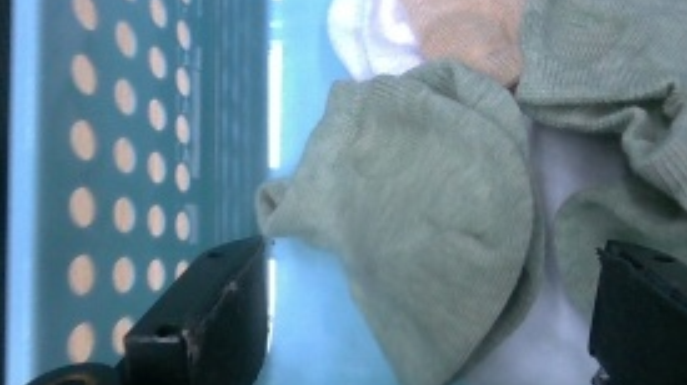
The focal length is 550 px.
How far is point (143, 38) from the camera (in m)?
0.145
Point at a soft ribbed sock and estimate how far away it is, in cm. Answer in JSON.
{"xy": [405, 196], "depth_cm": 12.9}
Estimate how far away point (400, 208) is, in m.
0.129
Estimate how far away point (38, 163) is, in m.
0.108
